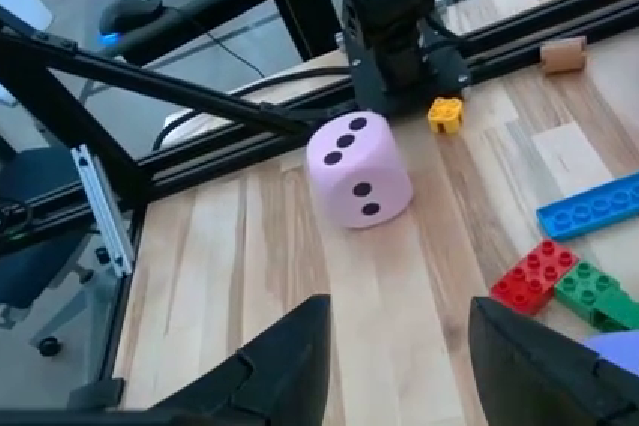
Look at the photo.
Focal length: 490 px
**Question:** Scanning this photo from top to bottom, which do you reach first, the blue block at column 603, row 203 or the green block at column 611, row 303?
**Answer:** The blue block.

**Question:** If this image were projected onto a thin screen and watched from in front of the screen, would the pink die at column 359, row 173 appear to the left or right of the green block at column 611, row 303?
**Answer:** Left.

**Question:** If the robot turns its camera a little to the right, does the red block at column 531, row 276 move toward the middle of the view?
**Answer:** Yes.

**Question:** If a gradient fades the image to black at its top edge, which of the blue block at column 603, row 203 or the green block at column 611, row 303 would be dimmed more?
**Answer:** The blue block.

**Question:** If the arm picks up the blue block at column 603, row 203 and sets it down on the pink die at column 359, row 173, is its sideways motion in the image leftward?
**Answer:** Yes.

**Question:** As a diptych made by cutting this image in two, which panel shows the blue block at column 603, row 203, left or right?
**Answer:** Right.

